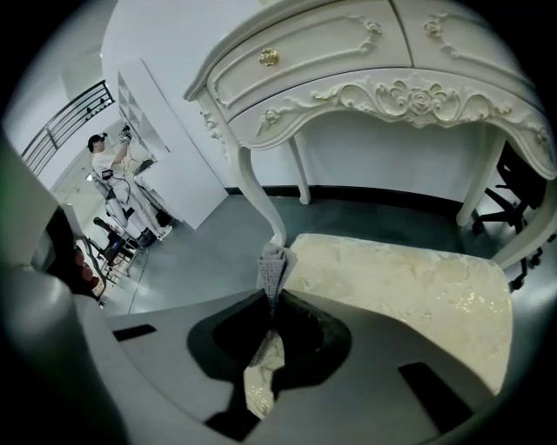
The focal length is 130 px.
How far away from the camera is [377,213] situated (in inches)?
24.69

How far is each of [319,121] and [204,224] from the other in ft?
4.400

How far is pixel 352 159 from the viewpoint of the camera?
0.573m

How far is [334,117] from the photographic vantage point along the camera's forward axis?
467mm

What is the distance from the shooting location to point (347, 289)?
11.9cm

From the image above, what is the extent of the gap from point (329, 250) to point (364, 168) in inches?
25.44

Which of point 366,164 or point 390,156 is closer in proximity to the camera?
point 390,156

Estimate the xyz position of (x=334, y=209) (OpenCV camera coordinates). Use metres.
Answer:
(0.362, -0.097, 0.772)

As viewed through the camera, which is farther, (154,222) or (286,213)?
(154,222)

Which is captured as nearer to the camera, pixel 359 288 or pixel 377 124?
pixel 359 288

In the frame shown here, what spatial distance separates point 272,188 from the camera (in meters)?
1.041

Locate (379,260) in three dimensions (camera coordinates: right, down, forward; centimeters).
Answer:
(11.7, 4.0, 12.4)

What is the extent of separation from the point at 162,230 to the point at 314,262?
2.255 metres

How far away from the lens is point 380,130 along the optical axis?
0.400m

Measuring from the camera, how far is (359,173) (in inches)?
23.84

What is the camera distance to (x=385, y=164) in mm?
491

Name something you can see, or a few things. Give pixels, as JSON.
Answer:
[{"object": "dressing table", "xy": [348, 78]}, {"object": "cloth", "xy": [272, 262]}]

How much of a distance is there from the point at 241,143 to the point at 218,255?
0.854 m
